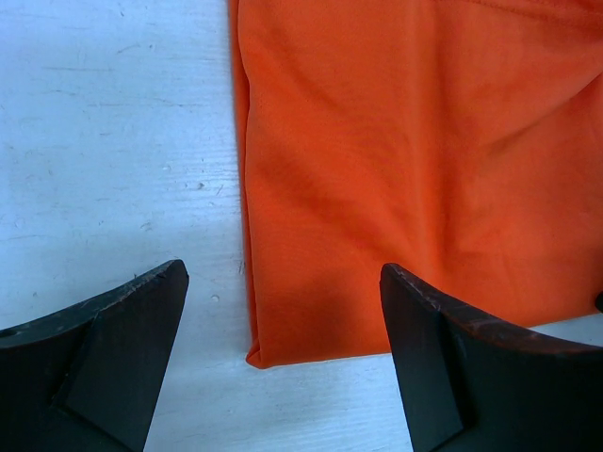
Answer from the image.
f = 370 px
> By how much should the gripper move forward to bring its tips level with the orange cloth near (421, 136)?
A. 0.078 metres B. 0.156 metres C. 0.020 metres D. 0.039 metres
A. 0.078 metres
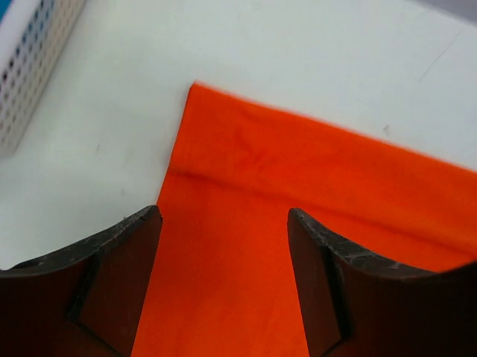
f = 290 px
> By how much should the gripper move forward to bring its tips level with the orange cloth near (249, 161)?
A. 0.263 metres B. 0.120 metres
B. 0.120 metres
